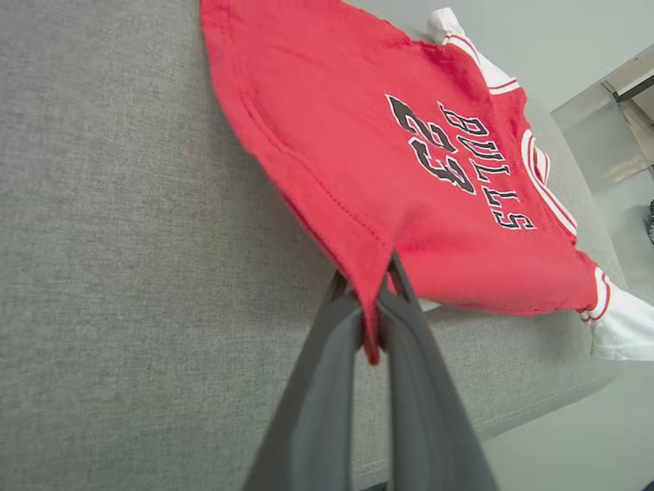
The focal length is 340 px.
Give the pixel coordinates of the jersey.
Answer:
(361, 137)

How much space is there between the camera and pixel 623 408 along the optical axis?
1.106m

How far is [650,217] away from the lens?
2.319 meters

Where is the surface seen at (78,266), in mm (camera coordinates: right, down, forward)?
(-105, 9, 150)

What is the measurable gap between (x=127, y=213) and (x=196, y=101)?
78 mm

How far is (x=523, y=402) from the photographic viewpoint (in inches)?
11.37

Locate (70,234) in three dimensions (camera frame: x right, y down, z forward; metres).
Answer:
(-0.110, -0.005, 0.151)

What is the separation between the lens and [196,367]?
0.163 metres

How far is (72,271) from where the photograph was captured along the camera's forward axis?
0.486ft

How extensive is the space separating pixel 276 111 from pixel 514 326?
27.0 cm

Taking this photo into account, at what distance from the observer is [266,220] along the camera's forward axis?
196 millimetres

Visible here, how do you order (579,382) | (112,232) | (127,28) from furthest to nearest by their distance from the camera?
(579,382)
(127,28)
(112,232)

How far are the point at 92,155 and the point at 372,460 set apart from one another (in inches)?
8.59

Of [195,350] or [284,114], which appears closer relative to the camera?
[195,350]

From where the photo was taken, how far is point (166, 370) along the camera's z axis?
0.157 m

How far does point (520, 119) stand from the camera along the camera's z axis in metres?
0.400

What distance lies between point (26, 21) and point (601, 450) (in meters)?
1.506

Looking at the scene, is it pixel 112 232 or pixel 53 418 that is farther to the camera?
pixel 112 232
